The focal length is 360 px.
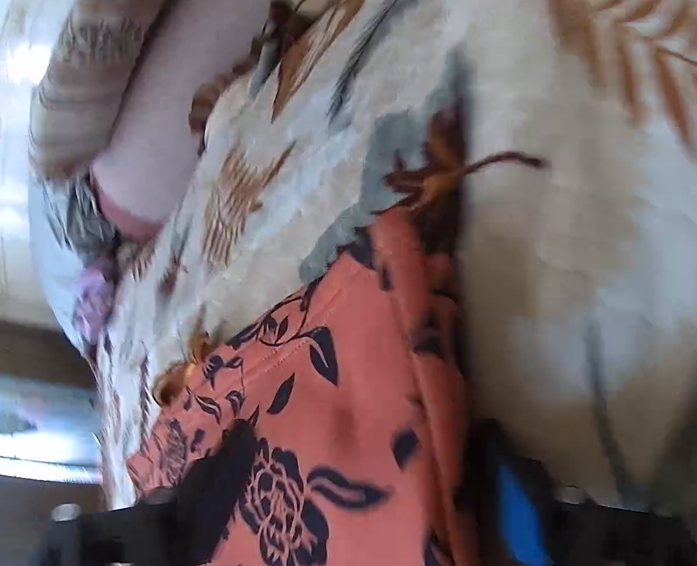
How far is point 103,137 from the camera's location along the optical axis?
446mm

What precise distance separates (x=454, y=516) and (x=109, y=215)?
0.742 meters

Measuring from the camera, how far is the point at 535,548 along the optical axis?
0.174ft

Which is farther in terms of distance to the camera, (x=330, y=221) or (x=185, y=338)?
(x=185, y=338)

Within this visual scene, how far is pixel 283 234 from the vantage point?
20.6cm

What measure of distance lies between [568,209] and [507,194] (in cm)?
2.1

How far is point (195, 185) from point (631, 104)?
0.453 m

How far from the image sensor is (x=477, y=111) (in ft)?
0.391

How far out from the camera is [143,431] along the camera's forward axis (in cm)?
37.1

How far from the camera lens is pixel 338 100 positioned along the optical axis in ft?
0.667

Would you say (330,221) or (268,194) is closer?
(330,221)

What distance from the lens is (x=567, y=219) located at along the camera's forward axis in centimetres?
8.7

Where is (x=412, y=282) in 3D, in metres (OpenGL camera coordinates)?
(0.020, 0.000, -0.110)

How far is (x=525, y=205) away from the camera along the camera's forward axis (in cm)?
9.8

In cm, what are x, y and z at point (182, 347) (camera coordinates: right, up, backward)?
(-15.1, -5.5, -29.9)

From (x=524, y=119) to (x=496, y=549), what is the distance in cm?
13.5

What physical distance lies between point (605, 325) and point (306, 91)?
255 mm

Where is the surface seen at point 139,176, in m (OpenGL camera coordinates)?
(-0.352, 0.189, -0.516)

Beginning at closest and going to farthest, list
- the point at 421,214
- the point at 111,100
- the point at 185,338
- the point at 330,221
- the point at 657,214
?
1. the point at 657,214
2. the point at 421,214
3. the point at 330,221
4. the point at 185,338
5. the point at 111,100

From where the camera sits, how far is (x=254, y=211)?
246 mm

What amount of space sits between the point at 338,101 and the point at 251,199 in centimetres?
9.8

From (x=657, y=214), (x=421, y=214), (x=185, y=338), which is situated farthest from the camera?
(x=185, y=338)

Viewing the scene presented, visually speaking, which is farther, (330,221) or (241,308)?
(241,308)
